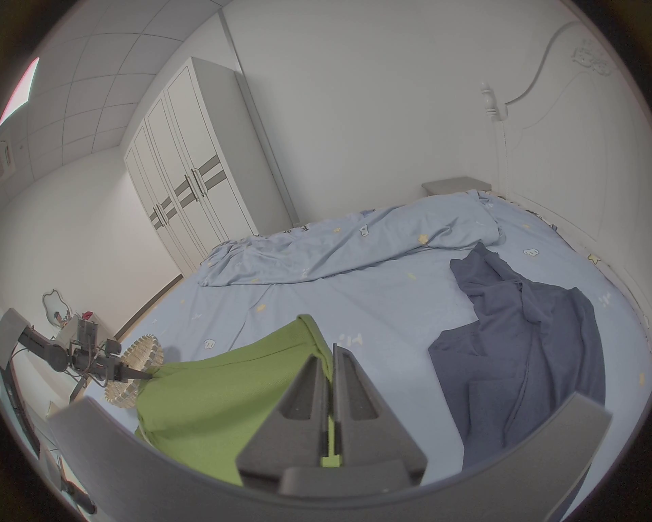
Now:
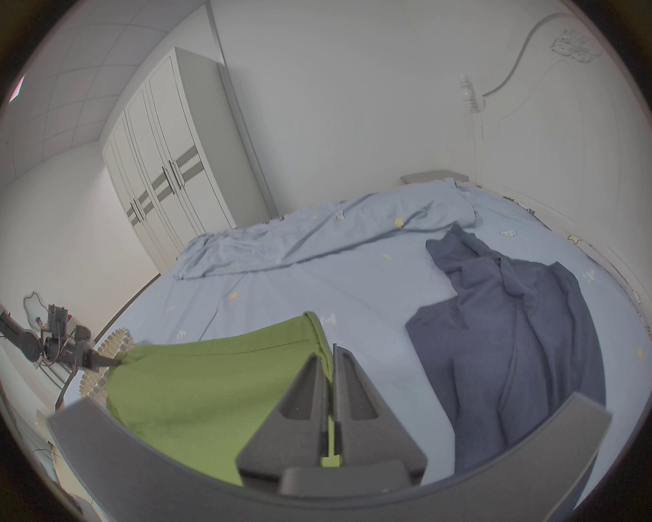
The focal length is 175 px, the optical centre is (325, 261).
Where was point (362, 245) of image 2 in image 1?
[386, 261]
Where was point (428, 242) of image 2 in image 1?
[452, 261]
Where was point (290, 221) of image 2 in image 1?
[314, 232]
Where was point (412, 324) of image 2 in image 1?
[434, 348]
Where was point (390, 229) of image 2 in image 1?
[414, 246]
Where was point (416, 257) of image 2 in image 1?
[440, 277]
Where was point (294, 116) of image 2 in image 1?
[314, 124]
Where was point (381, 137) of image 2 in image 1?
[401, 144]
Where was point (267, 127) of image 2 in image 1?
[288, 135]
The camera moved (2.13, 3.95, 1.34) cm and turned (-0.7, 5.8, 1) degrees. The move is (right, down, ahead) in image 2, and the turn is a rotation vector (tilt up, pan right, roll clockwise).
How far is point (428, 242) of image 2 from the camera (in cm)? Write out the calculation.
Match in image 1: (452, 261)
Lens distortion: too large to triangulate
Depth ≈ 40.0 cm
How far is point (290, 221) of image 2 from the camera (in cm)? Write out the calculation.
Match in image 1: (314, 232)
Lens distortion: small
With the camera's turn undone = (314, 232) rotated by (0.7, -5.8, -1) degrees = (295, 230)
Disparity in y = 230 − 221 = 9 px, too small to triangulate
Depth ≈ 70.9 cm
